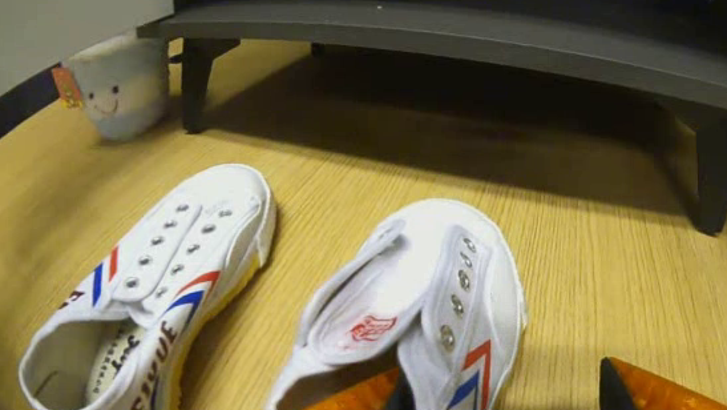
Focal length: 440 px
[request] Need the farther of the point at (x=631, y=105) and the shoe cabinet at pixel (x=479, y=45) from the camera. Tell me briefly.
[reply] The point at (x=631, y=105) is further.
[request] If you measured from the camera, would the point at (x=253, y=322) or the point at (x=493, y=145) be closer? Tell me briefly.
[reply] The closer one is the point at (x=253, y=322).
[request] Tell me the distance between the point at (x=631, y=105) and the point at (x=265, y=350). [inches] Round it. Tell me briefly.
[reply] Approximately 18 in.
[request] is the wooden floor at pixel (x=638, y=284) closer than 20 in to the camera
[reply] Yes.
